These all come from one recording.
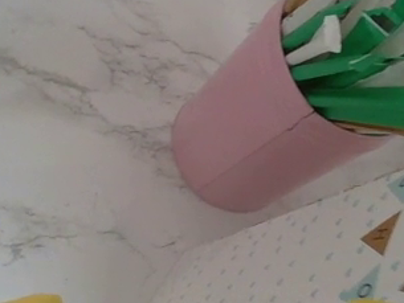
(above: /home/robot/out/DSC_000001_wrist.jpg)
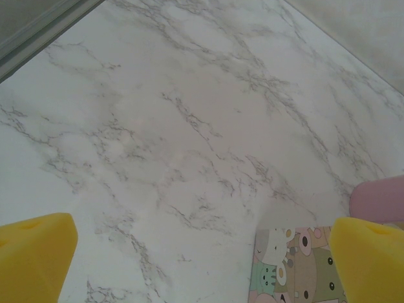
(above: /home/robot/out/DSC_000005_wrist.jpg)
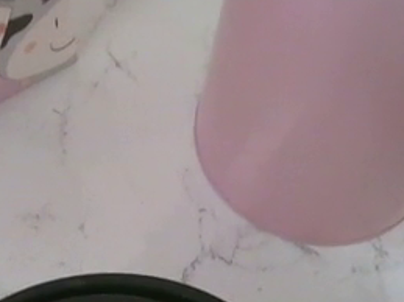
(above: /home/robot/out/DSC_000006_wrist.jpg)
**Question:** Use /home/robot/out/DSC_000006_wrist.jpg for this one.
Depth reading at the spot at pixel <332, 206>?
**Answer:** It's about 237 millimeters away.

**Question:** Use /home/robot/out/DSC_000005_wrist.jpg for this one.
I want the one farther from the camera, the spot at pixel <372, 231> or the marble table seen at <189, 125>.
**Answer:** The farther one is the marble table seen at <189, 125>.

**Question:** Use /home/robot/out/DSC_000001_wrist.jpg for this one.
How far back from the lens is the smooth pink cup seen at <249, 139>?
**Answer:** The camera is 308 millimeters from the smooth pink cup seen at <249, 139>.

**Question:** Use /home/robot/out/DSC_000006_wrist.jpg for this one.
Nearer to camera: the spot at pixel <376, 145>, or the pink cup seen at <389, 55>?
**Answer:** Should be the pink cup seen at <389, 55>.

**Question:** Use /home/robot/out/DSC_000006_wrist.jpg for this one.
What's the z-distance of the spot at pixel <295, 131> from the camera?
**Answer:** It's 211 millimeters away.

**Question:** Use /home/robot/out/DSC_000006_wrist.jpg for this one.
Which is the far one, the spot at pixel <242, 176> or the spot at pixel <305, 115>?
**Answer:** The spot at pixel <242, 176> is further away.

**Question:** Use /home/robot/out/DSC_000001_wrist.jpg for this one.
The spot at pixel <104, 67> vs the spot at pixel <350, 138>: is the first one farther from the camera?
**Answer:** yes

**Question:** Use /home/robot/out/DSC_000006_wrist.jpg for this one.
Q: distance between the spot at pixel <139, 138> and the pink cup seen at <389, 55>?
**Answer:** It's about 132 millimeters.

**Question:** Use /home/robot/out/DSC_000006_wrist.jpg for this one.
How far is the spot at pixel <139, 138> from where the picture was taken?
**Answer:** The camera is 278 millimeters from the spot at pixel <139, 138>.

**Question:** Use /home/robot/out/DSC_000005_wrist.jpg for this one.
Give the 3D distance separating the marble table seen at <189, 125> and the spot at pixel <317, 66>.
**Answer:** Straight line: 281 millimeters.

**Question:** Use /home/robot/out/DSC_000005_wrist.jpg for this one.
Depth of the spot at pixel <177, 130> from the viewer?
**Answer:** Maybe 321 millimeters.

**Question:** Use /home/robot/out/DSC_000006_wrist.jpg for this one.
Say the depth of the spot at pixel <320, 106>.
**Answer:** The camera is 196 millimeters from the spot at pixel <320, 106>.

